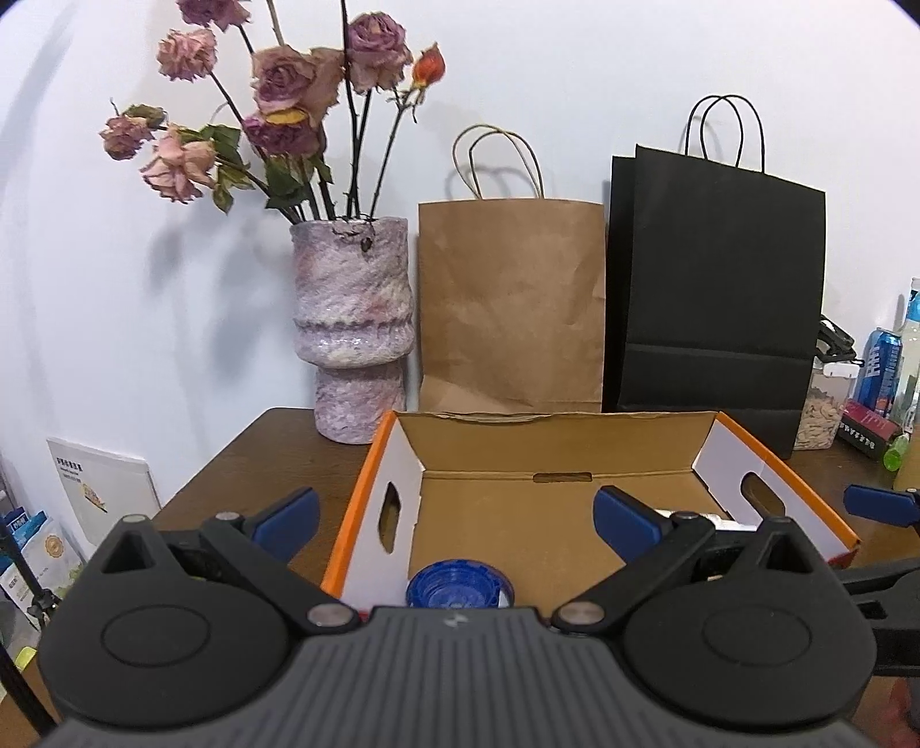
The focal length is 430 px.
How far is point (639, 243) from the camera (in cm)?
37.3
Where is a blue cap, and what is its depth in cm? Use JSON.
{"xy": [458, 583], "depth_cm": 25.1}
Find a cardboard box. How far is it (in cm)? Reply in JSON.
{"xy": [503, 492], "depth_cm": 38.4}
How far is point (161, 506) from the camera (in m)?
0.709
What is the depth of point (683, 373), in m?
0.404
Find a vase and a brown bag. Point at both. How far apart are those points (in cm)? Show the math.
Vase: pixel (352, 317), depth ≈ 40.3 cm
Brown bag: pixel (512, 286), depth ≈ 44.4 cm
Difference in the image plane ≈ 16.4 cm
Depth difference = 44.4 − 40.3 = 4.1 cm
Distance = √(difference in the image plane² + depth difference²) = √(16.4² + 4.1²) = 16.9 cm
